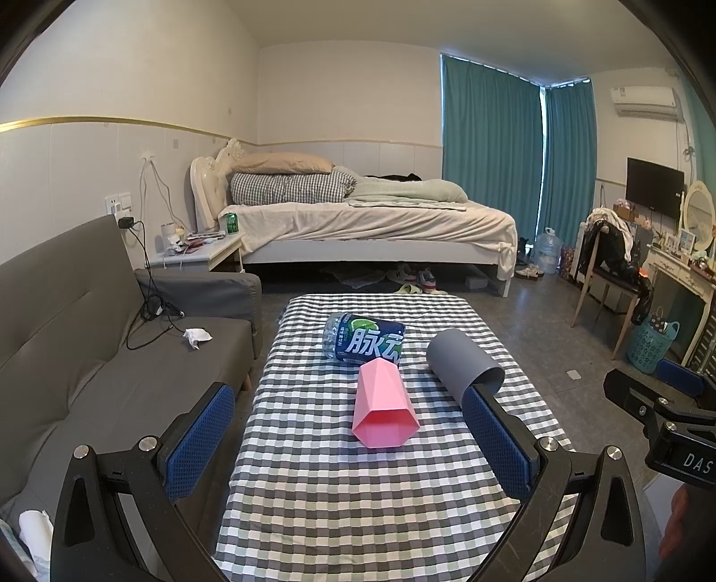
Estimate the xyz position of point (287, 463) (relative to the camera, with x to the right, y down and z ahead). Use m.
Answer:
(-0.063, 0.163, 0.249)

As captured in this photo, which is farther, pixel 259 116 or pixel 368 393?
pixel 259 116

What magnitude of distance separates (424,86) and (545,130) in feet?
6.094

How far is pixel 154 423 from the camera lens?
18.75 inches

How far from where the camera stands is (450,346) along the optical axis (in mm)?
335

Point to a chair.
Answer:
(617, 280)

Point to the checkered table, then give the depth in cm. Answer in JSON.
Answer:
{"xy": [339, 492], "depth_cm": 21.9}

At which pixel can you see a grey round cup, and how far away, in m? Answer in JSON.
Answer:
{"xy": [461, 363], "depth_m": 0.308}

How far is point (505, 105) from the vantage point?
2.426 meters

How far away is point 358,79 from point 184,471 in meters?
3.493

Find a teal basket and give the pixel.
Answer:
[650,347]

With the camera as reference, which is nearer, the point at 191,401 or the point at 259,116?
the point at 191,401

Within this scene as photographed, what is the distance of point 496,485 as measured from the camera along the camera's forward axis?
208mm

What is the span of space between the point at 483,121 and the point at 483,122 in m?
0.029

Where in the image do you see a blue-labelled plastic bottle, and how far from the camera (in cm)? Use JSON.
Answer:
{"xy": [365, 336], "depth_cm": 36.7}

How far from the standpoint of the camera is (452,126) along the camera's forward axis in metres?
2.616

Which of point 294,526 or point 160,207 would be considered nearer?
point 294,526

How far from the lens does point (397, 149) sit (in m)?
2.741

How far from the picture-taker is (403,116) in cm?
257.5

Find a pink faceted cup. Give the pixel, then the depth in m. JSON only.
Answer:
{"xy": [383, 405], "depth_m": 0.251}

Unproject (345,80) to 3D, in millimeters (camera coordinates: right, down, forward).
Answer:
(-23, -2565, 2351)

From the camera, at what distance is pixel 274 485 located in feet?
0.727

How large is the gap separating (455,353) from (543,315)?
1.756 m
